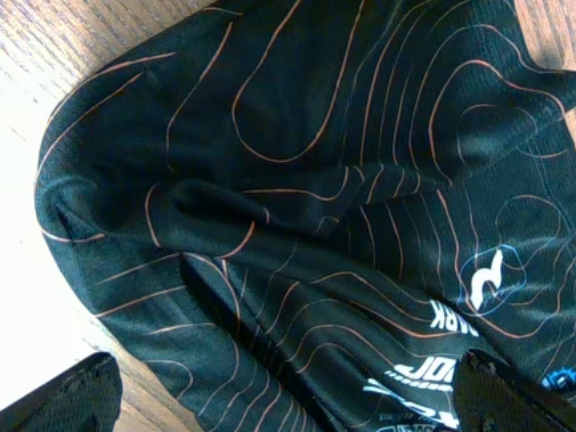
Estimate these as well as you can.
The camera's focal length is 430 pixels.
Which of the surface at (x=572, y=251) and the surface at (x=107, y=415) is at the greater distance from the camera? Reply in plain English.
the surface at (x=572, y=251)

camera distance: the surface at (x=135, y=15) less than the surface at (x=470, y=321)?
Yes

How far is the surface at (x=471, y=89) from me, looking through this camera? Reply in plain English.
Around 18.8 centimetres.

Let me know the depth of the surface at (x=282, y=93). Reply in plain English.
Roughly 16.0 centimetres from the viewpoint.

